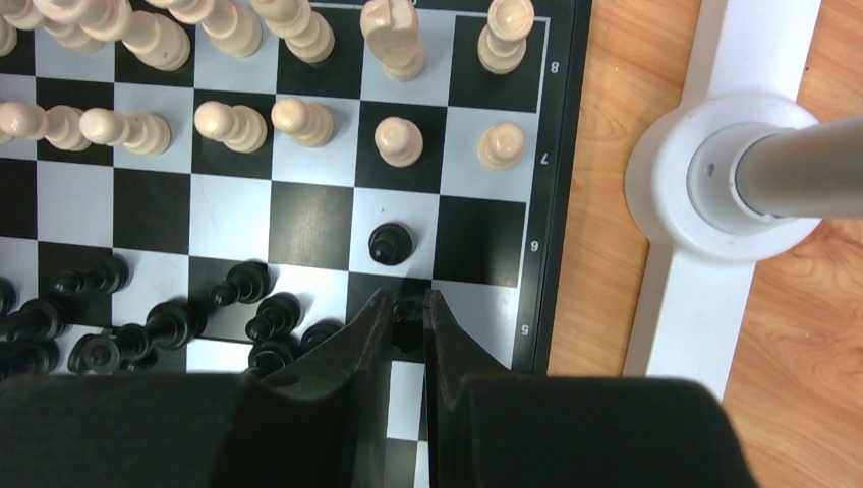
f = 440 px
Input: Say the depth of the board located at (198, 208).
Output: around 16.7 centimetres
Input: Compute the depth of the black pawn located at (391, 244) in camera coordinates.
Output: around 15.7 centimetres
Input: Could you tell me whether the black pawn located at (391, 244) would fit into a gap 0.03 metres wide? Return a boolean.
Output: true
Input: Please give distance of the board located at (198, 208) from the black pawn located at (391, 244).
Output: around 7.7 centimetres
